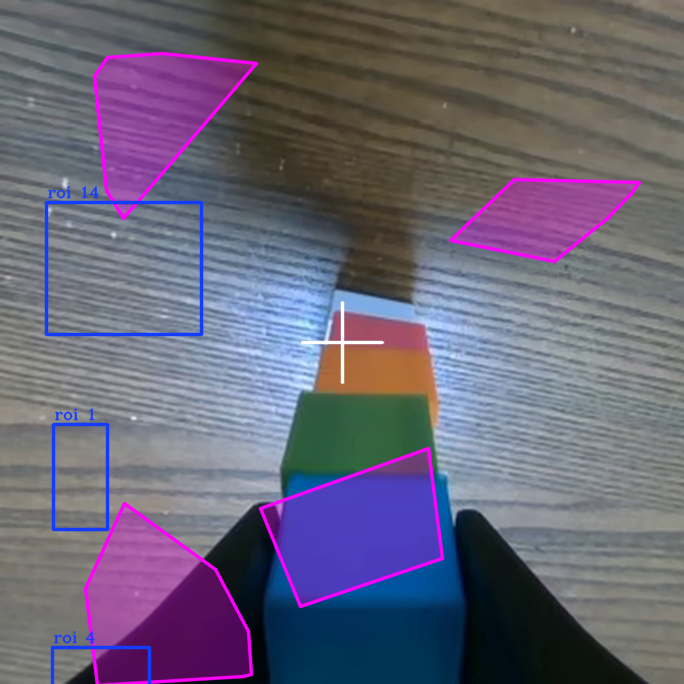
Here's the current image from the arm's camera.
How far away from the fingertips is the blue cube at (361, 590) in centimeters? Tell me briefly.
It measures 1.9 centimetres.
